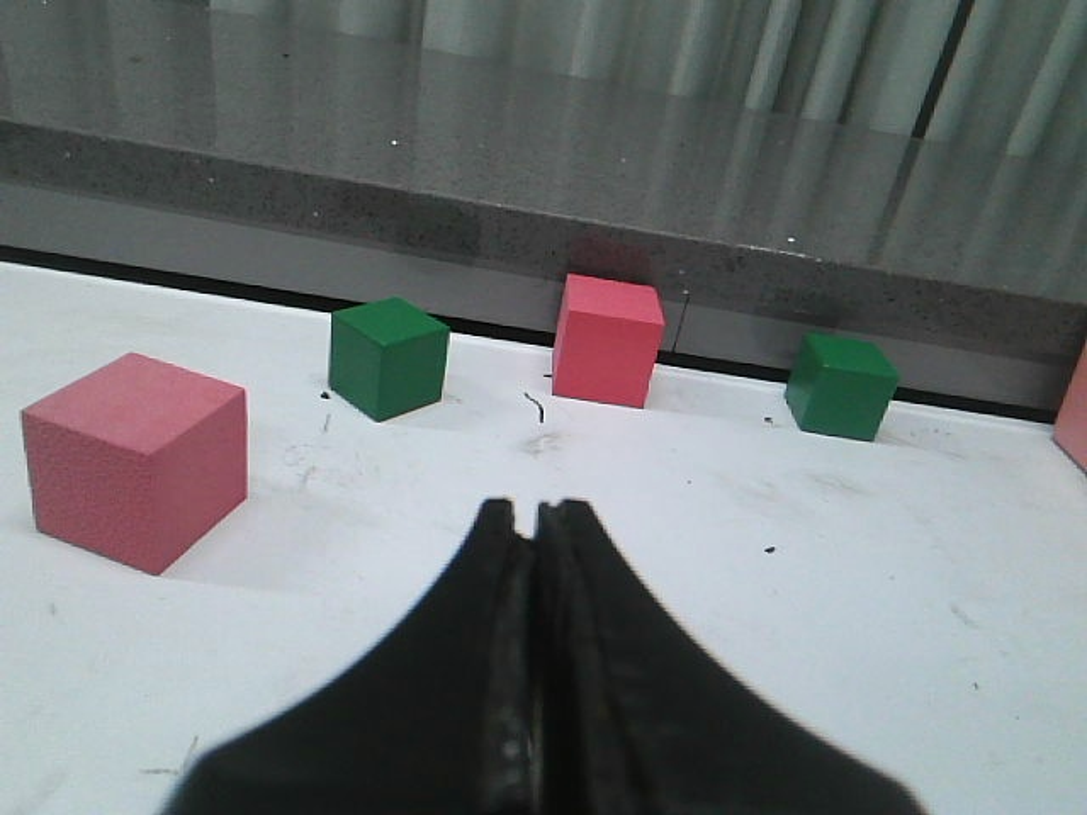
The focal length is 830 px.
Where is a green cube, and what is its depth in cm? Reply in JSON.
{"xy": [388, 357], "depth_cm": 44.5}
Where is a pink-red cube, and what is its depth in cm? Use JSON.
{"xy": [138, 455], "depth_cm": 31.1}
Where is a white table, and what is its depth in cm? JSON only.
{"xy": [884, 579], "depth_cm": 41.3}
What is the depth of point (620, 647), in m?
0.08
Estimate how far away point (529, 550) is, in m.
0.12
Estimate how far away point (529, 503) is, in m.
0.42
